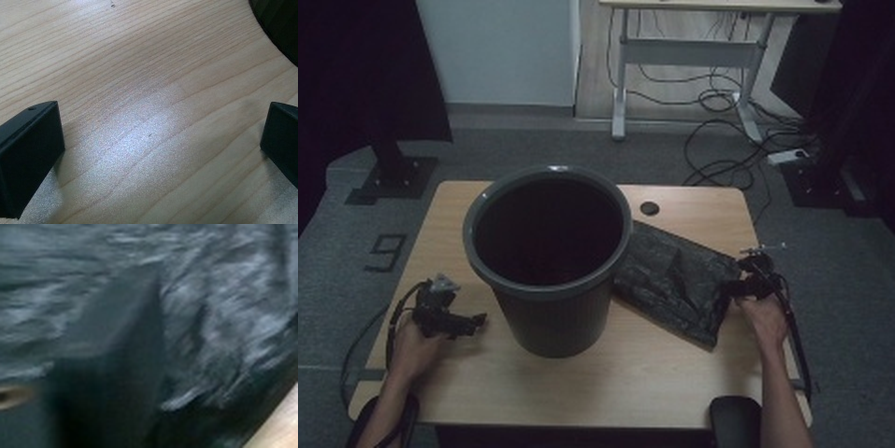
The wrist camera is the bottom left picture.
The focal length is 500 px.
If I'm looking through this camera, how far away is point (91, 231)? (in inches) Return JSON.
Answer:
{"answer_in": 5.6}
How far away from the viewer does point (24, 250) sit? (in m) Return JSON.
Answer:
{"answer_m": 0.143}
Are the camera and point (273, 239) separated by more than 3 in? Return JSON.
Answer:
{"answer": true}
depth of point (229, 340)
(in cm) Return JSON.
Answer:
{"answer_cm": 11.6}
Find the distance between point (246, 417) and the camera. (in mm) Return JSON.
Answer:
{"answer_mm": 117}
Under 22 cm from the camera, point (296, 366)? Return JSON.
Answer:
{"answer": true}
